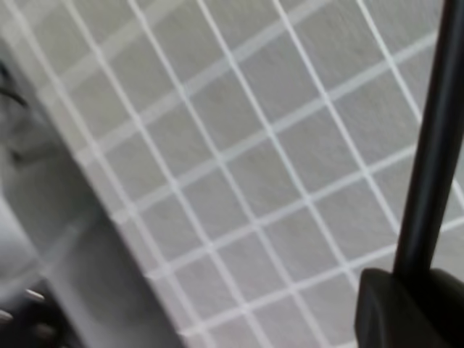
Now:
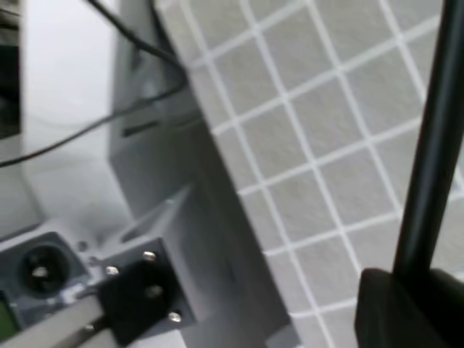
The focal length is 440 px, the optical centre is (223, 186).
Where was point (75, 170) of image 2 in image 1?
out of view
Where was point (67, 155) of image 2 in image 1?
out of view
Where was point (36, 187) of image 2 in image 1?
out of view
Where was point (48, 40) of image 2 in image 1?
out of view
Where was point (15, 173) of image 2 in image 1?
out of view
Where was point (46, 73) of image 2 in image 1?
out of view
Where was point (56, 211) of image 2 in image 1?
out of view
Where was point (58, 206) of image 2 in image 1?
out of view
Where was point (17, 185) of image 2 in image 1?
out of view
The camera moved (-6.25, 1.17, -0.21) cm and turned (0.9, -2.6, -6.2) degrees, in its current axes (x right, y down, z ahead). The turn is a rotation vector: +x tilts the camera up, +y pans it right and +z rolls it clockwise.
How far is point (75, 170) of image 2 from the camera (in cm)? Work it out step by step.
Match in image 1: out of view, so can't triangulate
Depth by eye ≈ 38.5 cm
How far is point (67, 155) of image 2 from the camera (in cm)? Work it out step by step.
Match in image 1: out of view, so can't triangulate
Depth by eye ≈ 37.9 cm
